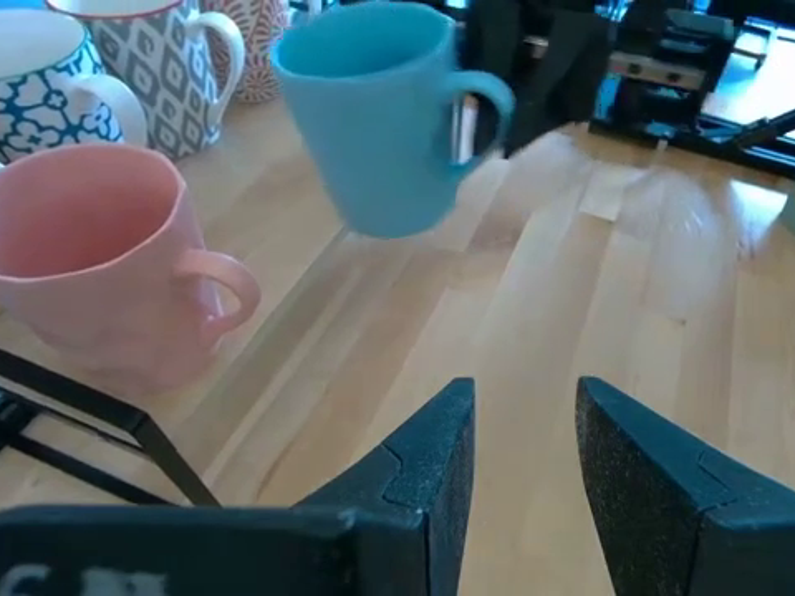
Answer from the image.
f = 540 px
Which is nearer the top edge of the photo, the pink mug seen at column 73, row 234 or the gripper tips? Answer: the pink mug seen at column 73, row 234
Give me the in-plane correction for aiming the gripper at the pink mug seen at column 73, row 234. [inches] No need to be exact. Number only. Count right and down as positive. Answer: [-8, 0]
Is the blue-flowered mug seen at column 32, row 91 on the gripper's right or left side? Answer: left
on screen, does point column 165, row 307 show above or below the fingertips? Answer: above
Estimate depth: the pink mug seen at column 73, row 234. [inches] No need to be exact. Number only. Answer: 10
